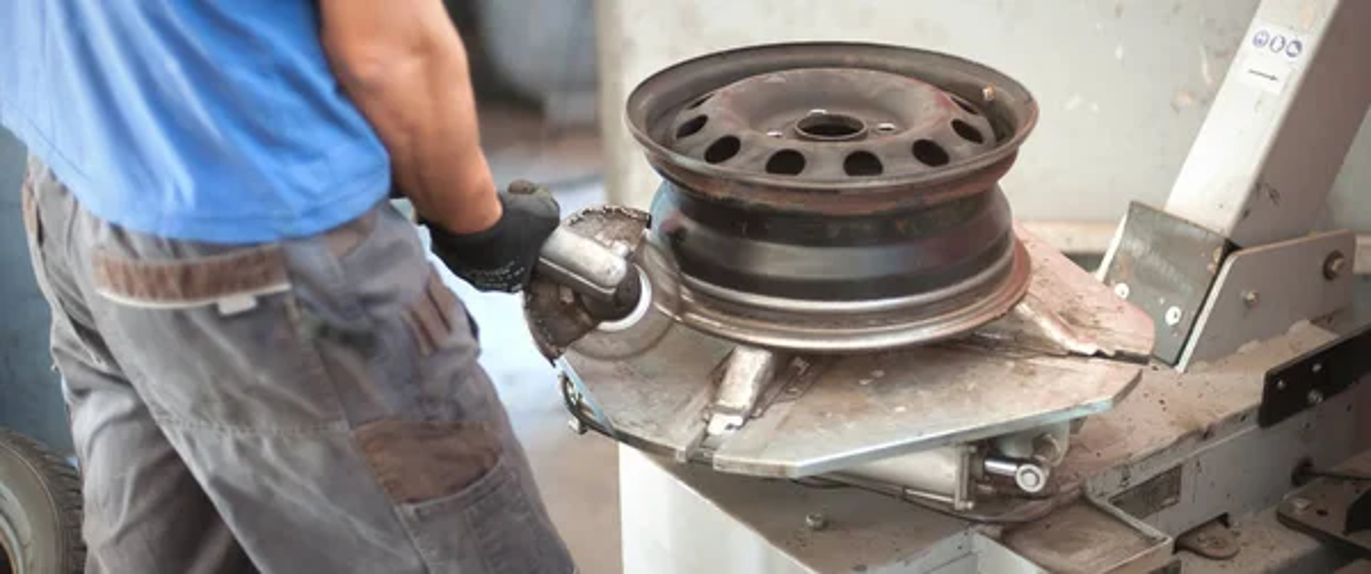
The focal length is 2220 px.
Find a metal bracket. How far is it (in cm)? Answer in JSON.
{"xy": [1271, 293], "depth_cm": 237.9}
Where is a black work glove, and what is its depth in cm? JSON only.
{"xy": [501, 241], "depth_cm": 194.0}
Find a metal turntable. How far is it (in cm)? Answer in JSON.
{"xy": [832, 282], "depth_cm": 201.4}
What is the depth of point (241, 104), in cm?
173.3
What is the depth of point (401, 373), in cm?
181.9
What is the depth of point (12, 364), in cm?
308.0
